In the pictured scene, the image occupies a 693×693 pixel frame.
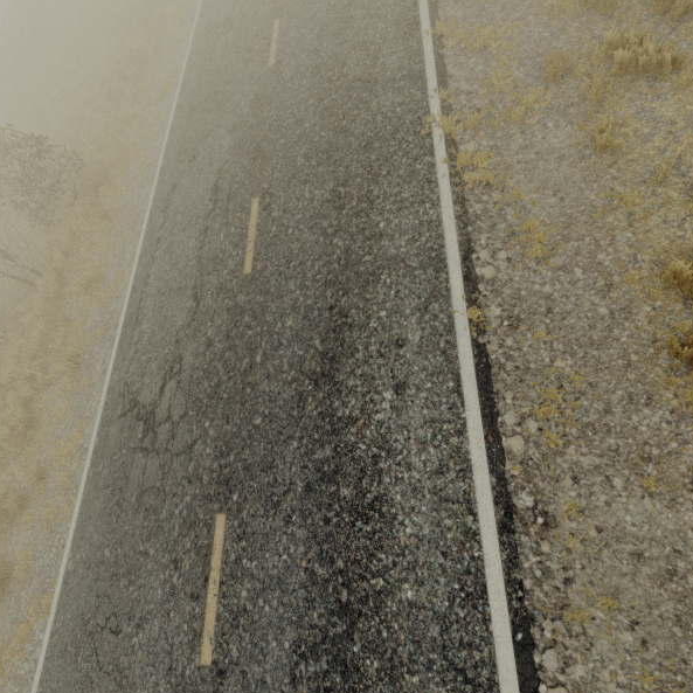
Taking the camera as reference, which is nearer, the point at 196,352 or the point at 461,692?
the point at 461,692

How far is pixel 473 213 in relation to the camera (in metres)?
5.59

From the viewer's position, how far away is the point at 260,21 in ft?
33.5

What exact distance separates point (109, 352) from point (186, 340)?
270 centimetres

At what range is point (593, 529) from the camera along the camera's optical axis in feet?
12.3

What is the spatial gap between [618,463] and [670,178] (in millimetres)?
3536

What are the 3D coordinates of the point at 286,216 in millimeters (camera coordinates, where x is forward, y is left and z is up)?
(7002, 1111, 2400)

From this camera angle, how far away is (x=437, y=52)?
7.04 meters

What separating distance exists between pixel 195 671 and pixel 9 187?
13.6m

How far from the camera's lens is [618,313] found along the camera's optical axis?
4346 millimetres

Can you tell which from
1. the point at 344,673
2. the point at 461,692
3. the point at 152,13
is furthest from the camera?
the point at 152,13

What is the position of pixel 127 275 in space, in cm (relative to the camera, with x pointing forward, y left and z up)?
(916, 535, 173)

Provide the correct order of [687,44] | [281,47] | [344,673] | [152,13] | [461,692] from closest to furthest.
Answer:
[461,692] < [344,673] < [687,44] < [281,47] < [152,13]

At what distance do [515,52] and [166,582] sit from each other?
1003 cm

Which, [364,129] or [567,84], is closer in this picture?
[567,84]

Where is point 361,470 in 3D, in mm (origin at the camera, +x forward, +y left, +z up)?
(4745, -192, -1590)

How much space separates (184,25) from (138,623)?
17.4m

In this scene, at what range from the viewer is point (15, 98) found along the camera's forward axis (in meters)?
18.8

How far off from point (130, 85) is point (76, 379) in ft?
32.9

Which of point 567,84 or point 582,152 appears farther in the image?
point 567,84

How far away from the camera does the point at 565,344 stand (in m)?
4.47

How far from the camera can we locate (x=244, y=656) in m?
4.51

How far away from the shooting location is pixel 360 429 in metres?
4.95
